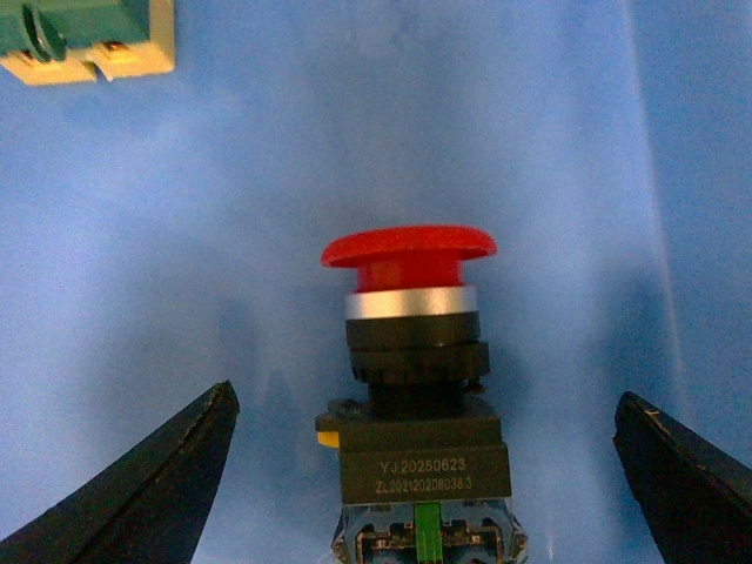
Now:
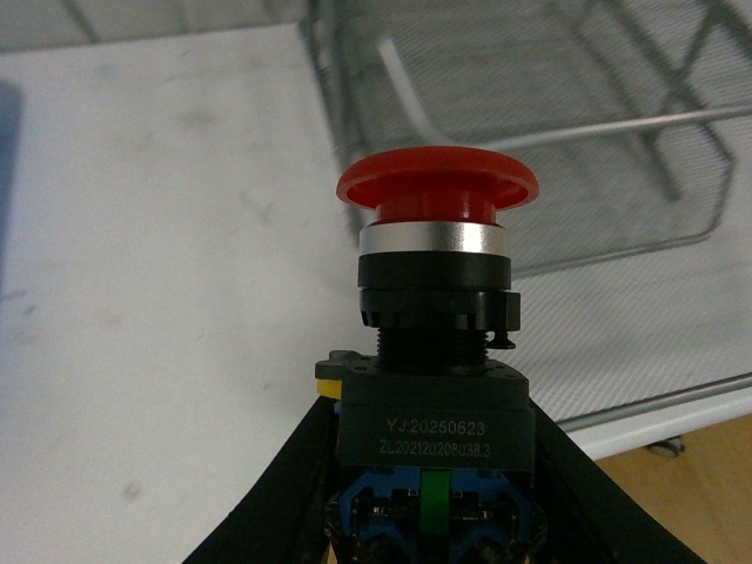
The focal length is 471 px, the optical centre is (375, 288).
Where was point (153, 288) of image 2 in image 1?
hidden
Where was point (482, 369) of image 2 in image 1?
on the gripper
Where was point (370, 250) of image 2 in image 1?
moved
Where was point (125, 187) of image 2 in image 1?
out of view
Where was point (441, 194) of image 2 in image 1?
moved
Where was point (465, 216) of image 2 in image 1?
moved
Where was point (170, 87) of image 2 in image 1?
out of view
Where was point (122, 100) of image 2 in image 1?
out of view
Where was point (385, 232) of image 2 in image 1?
moved
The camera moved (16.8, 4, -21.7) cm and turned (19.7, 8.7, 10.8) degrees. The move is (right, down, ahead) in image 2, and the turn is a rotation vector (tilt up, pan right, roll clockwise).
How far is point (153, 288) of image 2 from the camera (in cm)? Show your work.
Same point in image 1: hidden, so can't triangulate
Depth ≈ 33.7 cm
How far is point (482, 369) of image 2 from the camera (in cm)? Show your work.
Same point in image 1: it moves with the camera, so can't triangulate
Depth ≈ 7.9 cm
